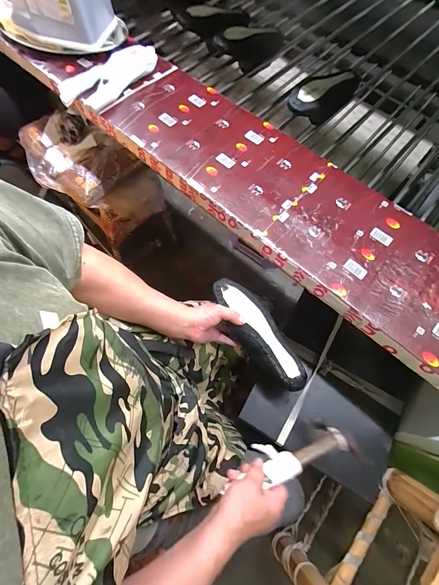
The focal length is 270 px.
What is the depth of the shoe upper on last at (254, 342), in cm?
57.9
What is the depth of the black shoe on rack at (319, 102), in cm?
64.6
